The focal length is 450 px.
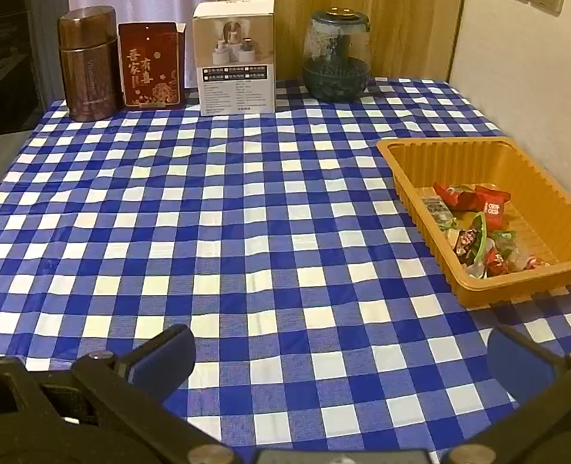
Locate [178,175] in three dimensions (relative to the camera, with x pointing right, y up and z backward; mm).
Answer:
(-153, 79, -623)

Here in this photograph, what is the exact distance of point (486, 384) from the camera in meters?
0.355

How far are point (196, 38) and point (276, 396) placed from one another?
57.6cm

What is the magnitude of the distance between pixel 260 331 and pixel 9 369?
1.119 ft

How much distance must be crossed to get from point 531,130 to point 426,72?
12.92 inches

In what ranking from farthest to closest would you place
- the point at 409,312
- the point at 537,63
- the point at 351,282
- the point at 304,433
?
the point at 537,63 → the point at 351,282 → the point at 409,312 → the point at 304,433

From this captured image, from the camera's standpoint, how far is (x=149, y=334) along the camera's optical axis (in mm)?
409

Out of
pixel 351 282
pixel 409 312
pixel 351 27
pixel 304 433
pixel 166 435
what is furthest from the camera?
pixel 351 27

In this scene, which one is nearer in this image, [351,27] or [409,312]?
[409,312]

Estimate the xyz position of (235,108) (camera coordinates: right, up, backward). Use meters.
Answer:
(-0.091, 0.217, -0.767)

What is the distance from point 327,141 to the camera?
699mm

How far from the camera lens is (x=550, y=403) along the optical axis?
6.7 cm

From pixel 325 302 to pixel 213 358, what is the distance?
0.126 metres

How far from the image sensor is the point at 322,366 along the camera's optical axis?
15.08 inches

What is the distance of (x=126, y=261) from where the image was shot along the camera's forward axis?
487 mm

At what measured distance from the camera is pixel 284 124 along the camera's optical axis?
0.744m

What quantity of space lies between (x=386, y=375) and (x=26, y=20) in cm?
96.8

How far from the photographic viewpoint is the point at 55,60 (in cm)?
95.0

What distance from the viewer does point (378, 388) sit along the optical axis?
0.362 metres

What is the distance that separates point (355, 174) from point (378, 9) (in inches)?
16.63

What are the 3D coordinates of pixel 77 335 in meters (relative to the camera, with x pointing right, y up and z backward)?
(-0.207, -0.102, -0.401)

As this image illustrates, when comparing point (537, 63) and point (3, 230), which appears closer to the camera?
point (3, 230)
